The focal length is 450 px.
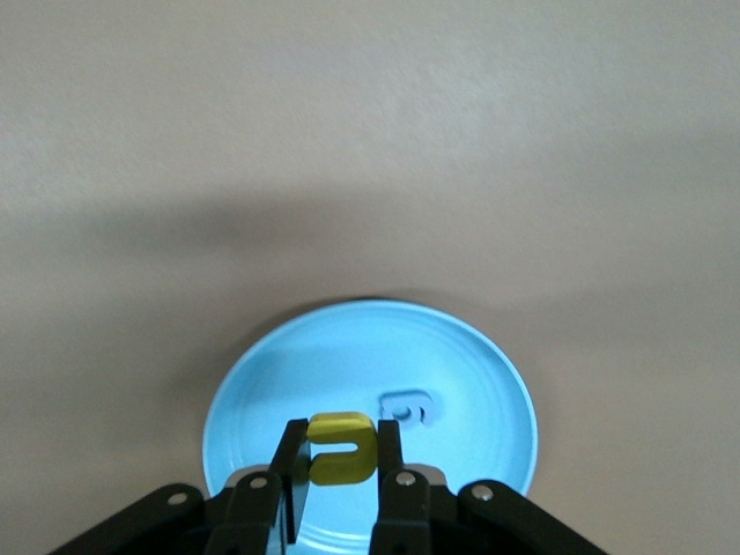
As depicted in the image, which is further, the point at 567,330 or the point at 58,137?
the point at 567,330

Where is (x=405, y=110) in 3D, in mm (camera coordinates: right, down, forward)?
(17, -90, 238)

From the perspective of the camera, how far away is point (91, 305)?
0.839 feet

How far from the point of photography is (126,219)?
24.5cm

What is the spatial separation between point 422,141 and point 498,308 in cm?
10.7

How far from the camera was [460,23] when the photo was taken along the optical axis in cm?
22.8

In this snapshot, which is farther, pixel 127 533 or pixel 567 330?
pixel 567 330

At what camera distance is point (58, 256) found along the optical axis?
248 millimetres

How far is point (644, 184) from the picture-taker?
0.253m

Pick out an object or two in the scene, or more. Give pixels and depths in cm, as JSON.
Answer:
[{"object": "sky blue plate", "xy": [473, 382], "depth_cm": 27.4}, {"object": "yellow letter", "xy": [365, 449], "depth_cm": 14.2}]

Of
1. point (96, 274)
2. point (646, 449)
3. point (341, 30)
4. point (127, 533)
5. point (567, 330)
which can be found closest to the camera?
point (127, 533)

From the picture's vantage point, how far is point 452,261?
0.260m

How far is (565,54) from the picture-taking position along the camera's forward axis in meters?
0.234

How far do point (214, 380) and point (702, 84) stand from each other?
1.061 feet

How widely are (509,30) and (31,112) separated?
0.820ft

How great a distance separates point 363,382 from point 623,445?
0.182 metres

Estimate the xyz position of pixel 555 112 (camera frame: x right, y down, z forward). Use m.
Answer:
(0.099, -0.090, 0.241)

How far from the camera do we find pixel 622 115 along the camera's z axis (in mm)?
243
